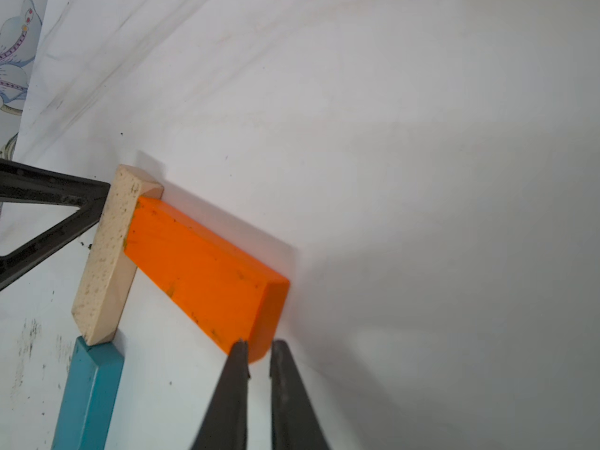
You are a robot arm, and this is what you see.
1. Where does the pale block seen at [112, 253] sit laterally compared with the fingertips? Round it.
7 cm to the left
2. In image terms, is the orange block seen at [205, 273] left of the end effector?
yes
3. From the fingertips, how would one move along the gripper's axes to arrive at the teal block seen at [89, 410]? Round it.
8 cm to the left; 7 cm down; 3 cm forward
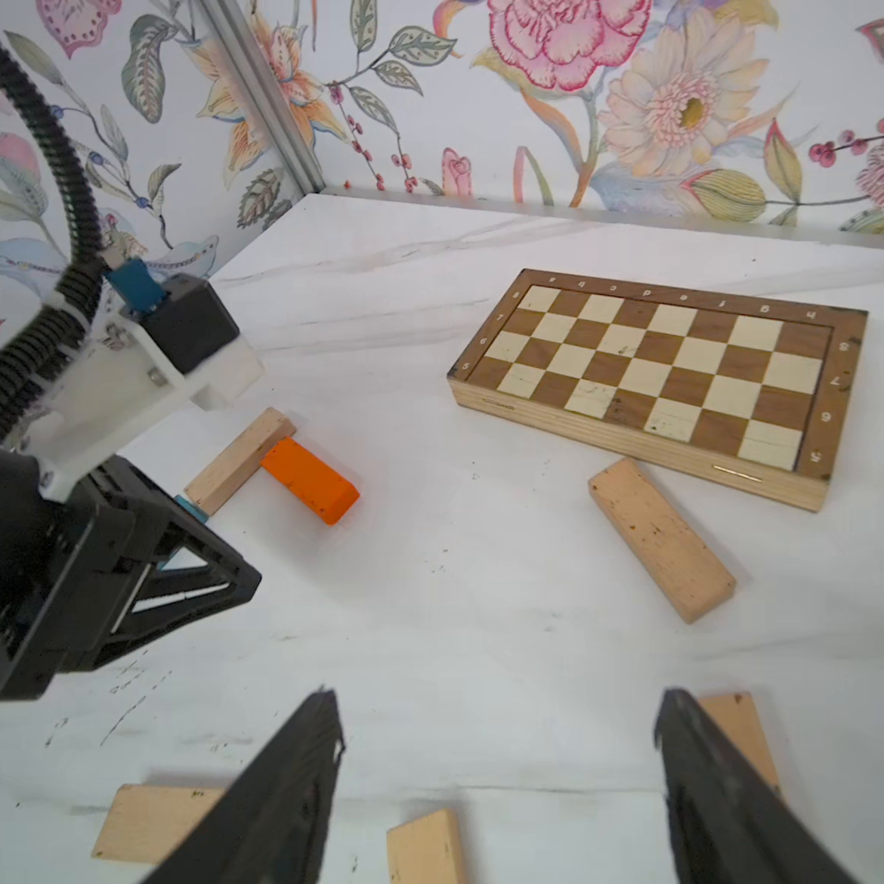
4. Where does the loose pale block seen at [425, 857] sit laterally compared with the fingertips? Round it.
3 cm to the left
